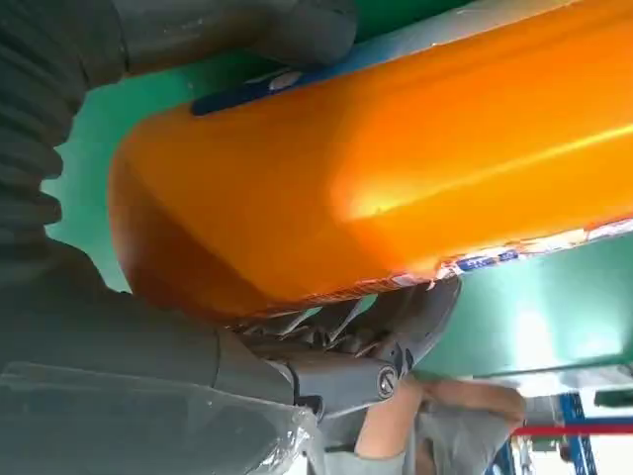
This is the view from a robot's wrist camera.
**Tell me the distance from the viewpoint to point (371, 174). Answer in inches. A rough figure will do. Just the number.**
4

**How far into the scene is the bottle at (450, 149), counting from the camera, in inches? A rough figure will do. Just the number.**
3

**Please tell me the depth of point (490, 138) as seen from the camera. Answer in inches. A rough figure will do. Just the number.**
3

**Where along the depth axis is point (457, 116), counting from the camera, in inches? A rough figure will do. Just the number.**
3

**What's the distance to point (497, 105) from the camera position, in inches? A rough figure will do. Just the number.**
3

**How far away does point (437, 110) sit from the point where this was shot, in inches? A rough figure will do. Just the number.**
3

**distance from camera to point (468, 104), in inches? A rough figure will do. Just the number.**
3

